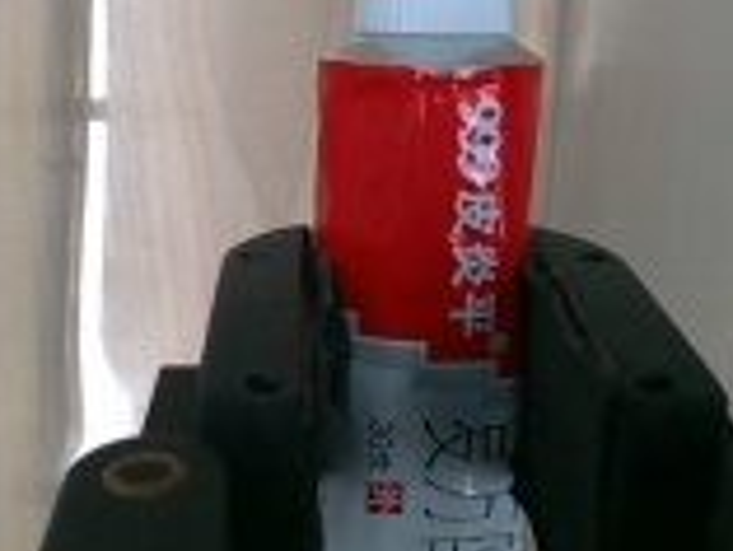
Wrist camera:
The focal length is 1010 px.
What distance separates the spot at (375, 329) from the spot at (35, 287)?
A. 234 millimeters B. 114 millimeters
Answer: B. 114 millimeters
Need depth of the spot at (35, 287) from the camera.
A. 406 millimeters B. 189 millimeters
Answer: B. 189 millimeters
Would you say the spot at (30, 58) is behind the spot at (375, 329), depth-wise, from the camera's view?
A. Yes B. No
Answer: A. Yes
